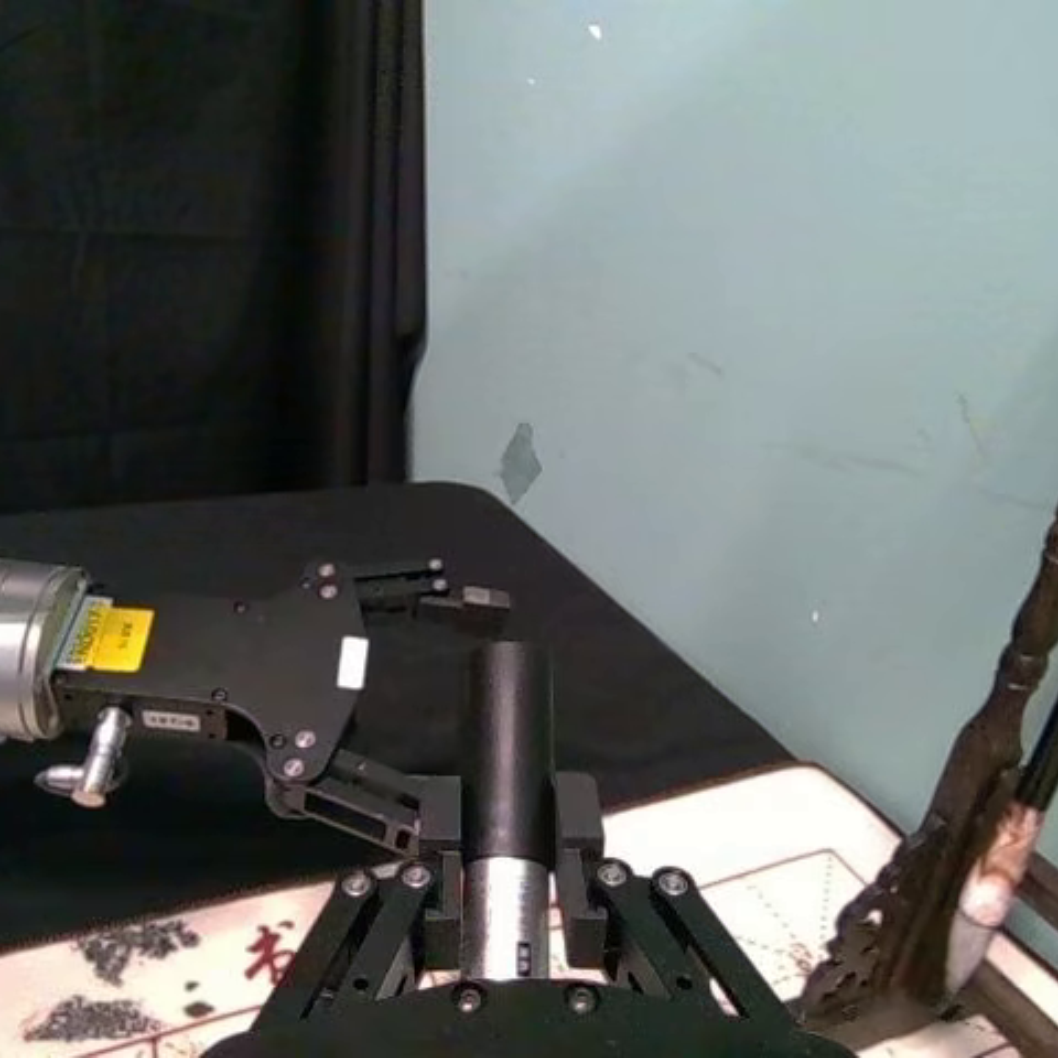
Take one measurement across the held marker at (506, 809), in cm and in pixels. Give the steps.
True span ~ 1.6 cm
Endpoints: (463, 809), (551, 810)
Apparent span = sqrt((551 - 463)**2 + (810 - 809)**2) = 88 px
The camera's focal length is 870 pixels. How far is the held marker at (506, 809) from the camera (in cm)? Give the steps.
Depth = focal length * true span / apparent span = 870 * 1.6 / 88 = 15.8 cm
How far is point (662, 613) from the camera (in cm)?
59.0
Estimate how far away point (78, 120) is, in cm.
70.3
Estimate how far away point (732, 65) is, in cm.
48.3
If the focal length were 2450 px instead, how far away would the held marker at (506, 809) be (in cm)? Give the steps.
Depth = focal length * true span / apparent span = 2450 * 1.6 / 88 = 44.5 cm
